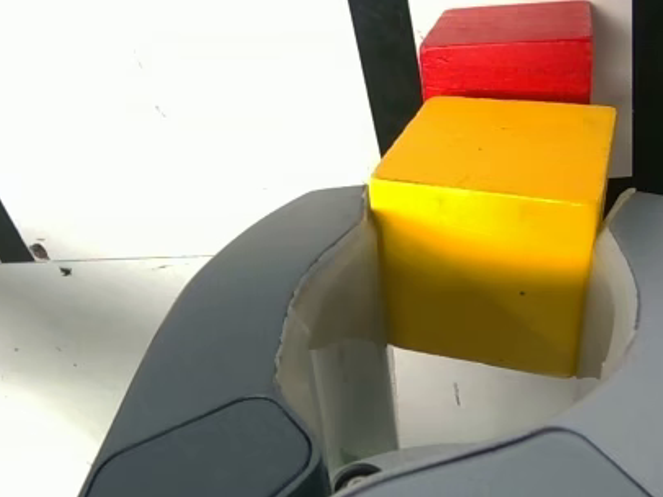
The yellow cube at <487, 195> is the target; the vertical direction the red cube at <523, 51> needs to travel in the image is down.
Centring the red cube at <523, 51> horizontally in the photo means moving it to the left.
